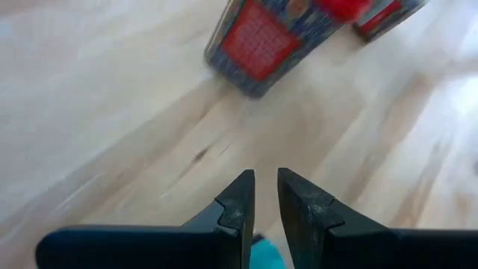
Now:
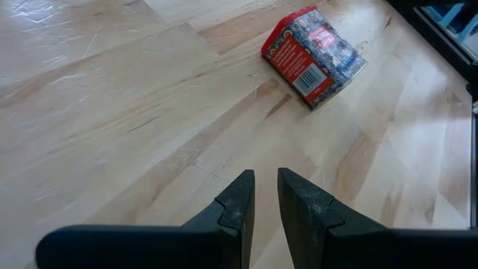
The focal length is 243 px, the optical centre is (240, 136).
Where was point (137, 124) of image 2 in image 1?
[184, 36]
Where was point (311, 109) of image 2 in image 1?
[365, 42]
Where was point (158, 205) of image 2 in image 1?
[207, 122]
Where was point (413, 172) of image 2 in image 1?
[467, 123]
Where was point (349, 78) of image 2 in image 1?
[422, 1]
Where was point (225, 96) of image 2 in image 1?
hidden
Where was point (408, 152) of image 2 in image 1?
[466, 101]
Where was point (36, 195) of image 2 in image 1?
[89, 97]
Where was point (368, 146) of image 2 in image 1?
[423, 89]
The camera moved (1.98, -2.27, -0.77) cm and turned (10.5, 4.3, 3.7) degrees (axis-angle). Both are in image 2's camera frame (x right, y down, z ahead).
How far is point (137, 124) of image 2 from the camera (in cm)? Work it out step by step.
In image 1: (184, 36)
Lens distortion: small
Corrected for the turn = (184, 36) rotated by (-10.5, -4.3, -3.7) degrees = (163, 88)
Disparity in y = 88 − 124 = -36 px
Pixels from centre = 88 − 136 = -48 px
Depth = (focal length × move down − pixels from centre × move ahead) ÷ disparity = (243 × (-2.27) − (-48) × (-0.77)) ÷ (-36) = (-551.61 − 36.96) ÷ (-36) = -588.57 ÷ (-36) = 16.3 cm
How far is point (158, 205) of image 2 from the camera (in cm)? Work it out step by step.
In image 1: (207, 122)
Lens distortion: small
Corrected for the turn = (207, 122) rotated by (-10.5, -4.3, -3.7) degrees = (188, 170)
Disparity in y = 170 − 205 = -35 px
Pixels from centre = 170 − 136 = 34 px
Depth = (focal length × move down − pixels from centre × move ahead) ÷ disparity = (243 × (-2.27) − 34 × (-0.77)) ÷ (-35) = (-551.61 − (-26.18)) ÷ (-35) = -525.43 ÷ (-35) = 15.0 cm
